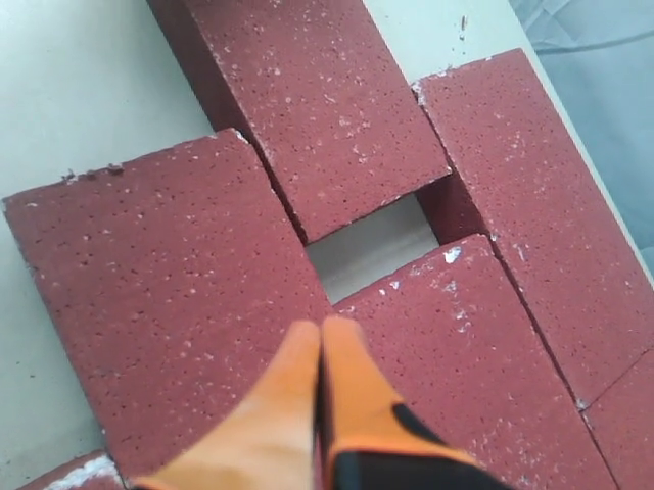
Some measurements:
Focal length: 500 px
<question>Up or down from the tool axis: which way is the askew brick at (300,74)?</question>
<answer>up</answer>
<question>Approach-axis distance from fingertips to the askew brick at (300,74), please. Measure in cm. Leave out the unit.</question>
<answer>20.9</answer>
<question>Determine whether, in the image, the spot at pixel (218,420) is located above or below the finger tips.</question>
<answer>below</answer>
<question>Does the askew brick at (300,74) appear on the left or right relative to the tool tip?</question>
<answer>left</answer>
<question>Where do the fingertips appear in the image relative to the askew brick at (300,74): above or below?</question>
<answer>below</answer>
